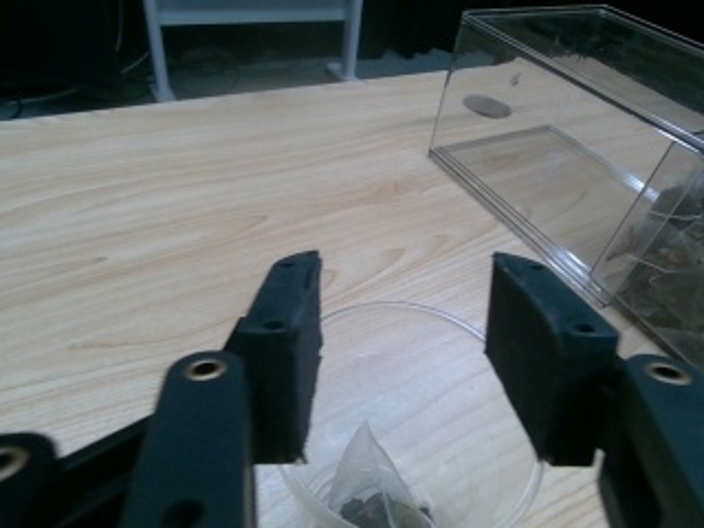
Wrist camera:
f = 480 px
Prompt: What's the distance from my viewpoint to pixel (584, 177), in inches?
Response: 10.7 inches.

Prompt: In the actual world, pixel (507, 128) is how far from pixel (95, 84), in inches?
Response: 56.7 inches.

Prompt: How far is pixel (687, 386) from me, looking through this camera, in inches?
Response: 2.5 inches.

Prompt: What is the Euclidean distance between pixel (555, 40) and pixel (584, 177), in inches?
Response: 6.5 inches.

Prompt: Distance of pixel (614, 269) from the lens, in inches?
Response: 10.8 inches.

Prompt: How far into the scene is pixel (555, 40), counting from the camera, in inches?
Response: 14.7 inches.

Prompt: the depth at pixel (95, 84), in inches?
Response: 54.7 inches.

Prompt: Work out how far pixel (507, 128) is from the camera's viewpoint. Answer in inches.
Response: 12.3 inches.

